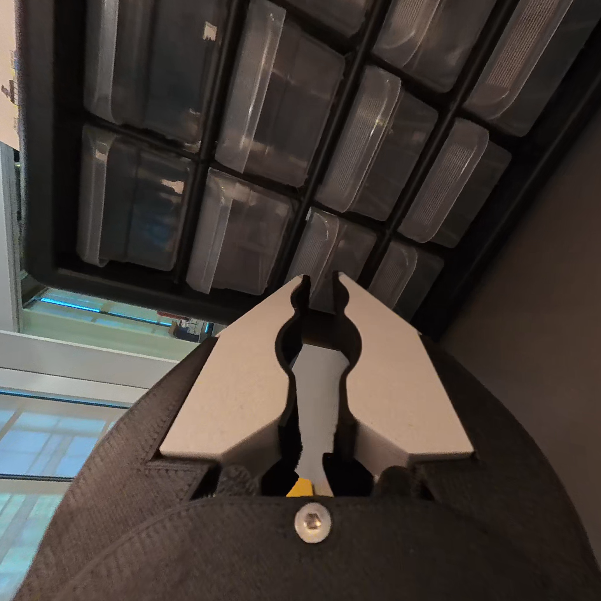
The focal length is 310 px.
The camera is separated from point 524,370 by 13.5 cm.
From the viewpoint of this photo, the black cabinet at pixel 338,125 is 13.1 cm away.
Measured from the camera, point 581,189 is 13.2 cm away.
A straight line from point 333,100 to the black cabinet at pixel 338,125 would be 0.9 cm long.
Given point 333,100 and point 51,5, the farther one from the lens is point 333,100.
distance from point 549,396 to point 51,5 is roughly 22.0 cm
